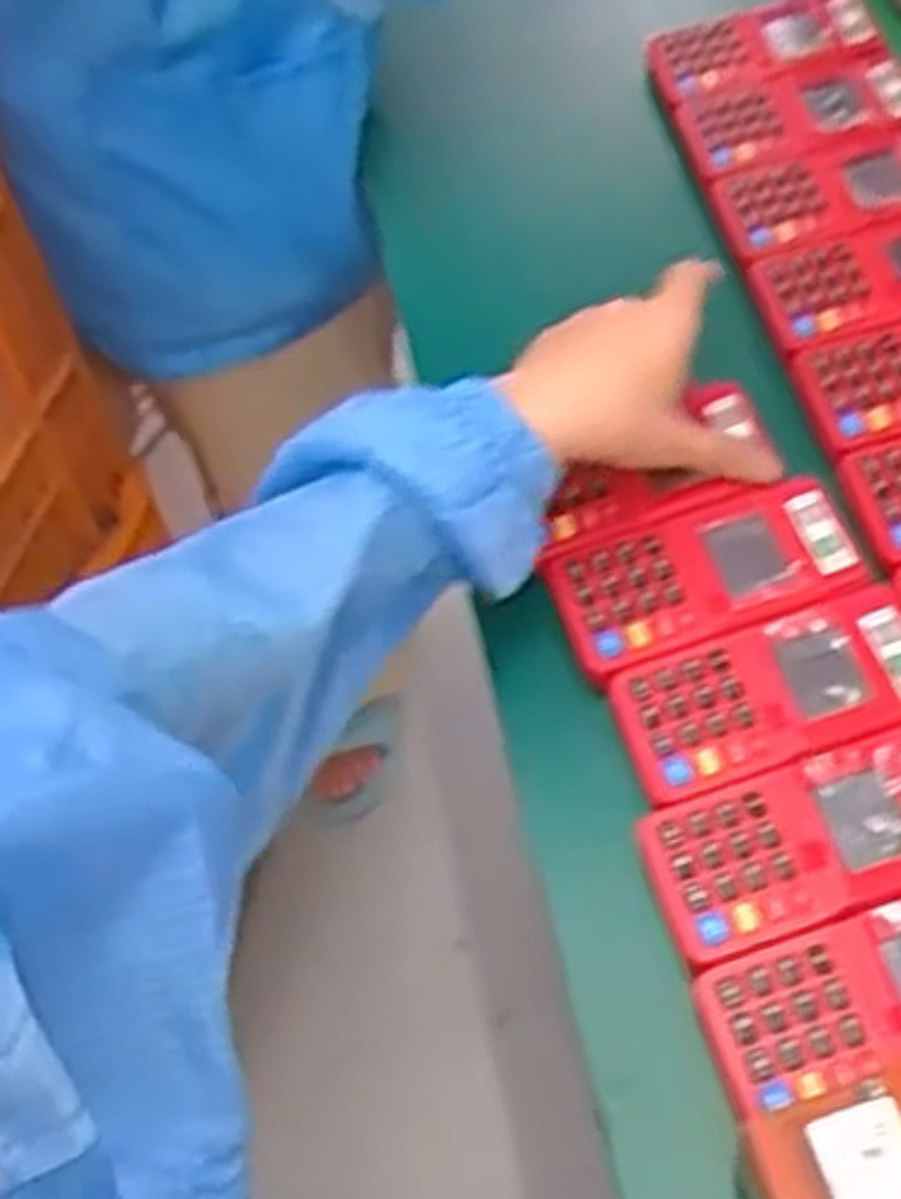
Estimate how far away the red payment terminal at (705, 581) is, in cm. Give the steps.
Opposite edges: (562, 625), (841, 514)
True size ≈ 12.4 cm
Size in the image = √((841 - 562)² + (625 - 514)²) = 300 px
Focal length ≈ 1450 px
Distance from the camera = focal length · true size / size in the image = 1450 · 12.4 / 300 = 59.9 cm
